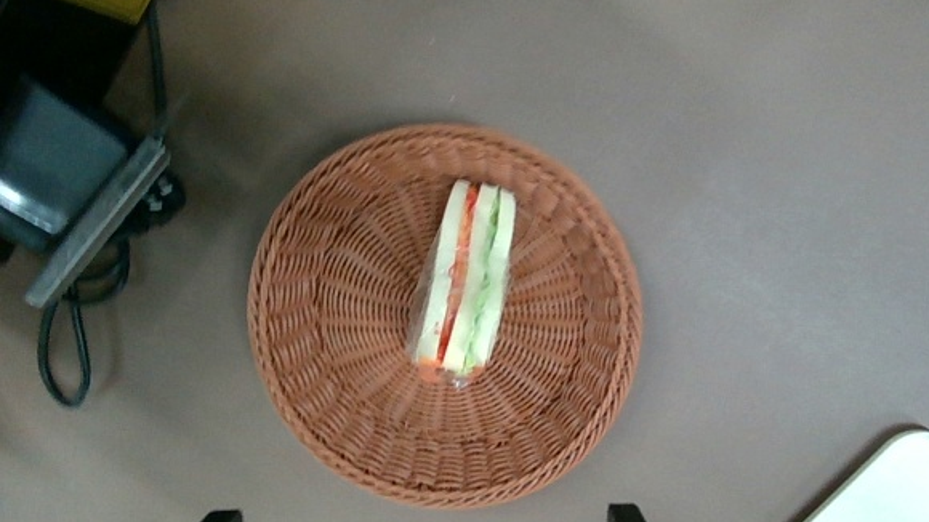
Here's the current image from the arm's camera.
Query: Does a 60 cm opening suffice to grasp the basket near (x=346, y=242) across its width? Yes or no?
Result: Yes
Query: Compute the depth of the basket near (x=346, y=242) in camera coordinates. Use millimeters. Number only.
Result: 491
